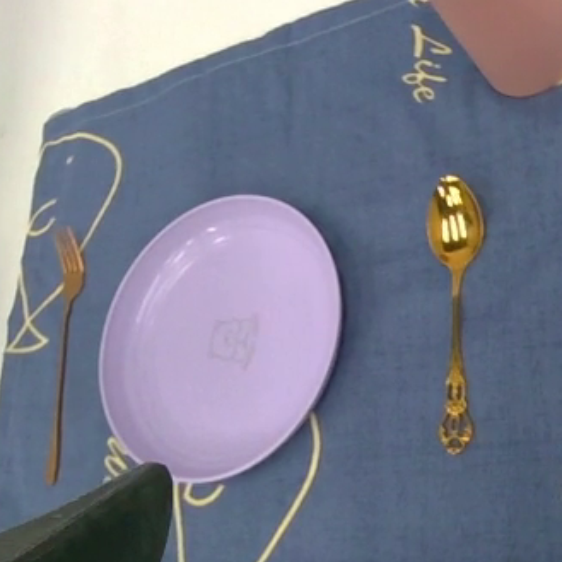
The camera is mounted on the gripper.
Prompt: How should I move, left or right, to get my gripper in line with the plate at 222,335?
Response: left

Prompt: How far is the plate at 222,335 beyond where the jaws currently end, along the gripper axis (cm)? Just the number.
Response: 24.6

